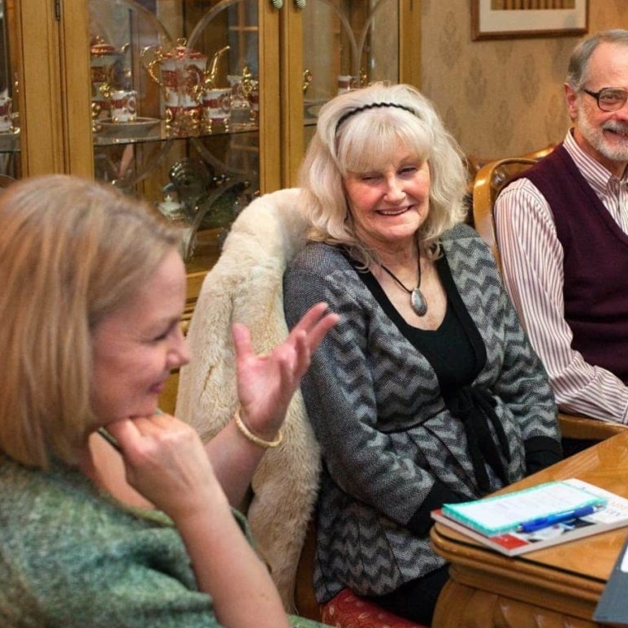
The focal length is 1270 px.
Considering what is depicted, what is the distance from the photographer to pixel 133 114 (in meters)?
3.00

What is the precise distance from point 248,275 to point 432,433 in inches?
15.7

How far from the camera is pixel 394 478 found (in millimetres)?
1988

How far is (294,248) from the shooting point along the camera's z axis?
7.17 ft

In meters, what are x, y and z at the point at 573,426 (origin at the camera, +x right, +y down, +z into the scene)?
(0.50, 0.21, 2.43)

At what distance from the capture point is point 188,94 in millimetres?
3191

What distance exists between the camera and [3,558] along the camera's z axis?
1091 millimetres

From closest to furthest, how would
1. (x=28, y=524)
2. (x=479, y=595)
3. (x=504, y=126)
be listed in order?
(x=28, y=524) < (x=479, y=595) < (x=504, y=126)

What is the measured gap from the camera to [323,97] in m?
3.41

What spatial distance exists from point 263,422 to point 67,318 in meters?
0.47

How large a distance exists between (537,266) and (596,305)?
17 centimetres

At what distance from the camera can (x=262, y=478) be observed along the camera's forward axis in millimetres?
2074

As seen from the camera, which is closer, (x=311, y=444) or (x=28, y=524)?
(x=28, y=524)

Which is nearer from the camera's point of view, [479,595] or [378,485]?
[479,595]

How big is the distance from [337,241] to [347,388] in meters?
0.28

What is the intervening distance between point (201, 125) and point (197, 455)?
206 centimetres

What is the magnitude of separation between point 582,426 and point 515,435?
0.30m

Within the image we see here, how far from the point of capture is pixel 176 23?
315 cm

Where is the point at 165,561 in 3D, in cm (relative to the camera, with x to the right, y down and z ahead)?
(-14, 23, 116)

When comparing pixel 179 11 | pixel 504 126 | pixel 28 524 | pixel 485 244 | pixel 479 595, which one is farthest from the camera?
pixel 504 126

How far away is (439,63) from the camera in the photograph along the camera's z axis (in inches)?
168

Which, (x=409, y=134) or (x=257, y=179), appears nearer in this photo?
(x=409, y=134)

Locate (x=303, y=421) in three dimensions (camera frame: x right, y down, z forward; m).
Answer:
(-0.02, 0.17, 2.06)
